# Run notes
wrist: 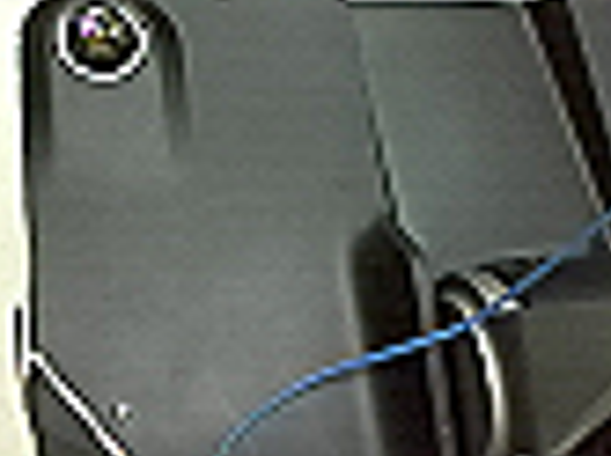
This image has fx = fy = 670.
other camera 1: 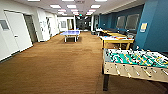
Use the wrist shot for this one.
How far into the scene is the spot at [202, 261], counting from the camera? ~43.2 centimeters
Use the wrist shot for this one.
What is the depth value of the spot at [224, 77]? ~46.6 centimeters
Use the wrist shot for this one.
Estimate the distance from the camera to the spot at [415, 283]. ~39.5 centimeters
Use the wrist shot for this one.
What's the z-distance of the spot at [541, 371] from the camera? ~32.6 centimeters
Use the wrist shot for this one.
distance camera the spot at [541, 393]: ~32.7 centimeters
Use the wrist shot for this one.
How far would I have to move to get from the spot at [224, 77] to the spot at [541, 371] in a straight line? ~28.4 centimeters
